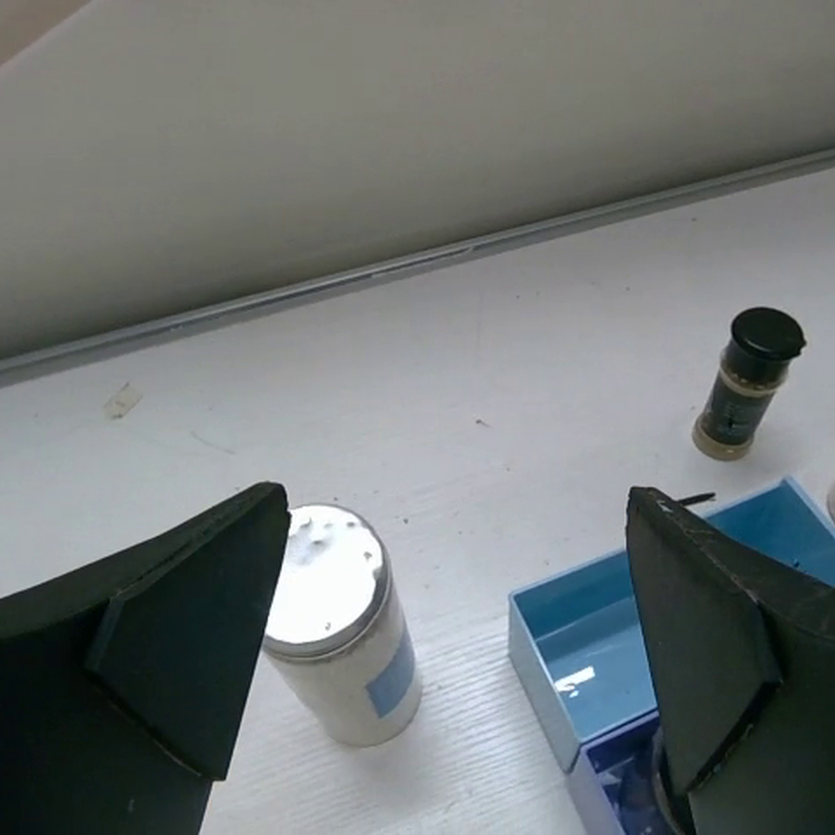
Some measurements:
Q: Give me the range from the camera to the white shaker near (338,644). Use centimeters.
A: 24.4 cm
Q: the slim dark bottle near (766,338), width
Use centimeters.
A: 3.5 cm
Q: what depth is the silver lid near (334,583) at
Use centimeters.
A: 25.0 cm
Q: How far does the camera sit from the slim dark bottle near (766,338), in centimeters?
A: 38.6 cm
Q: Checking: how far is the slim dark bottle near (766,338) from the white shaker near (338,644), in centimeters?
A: 28.7 cm
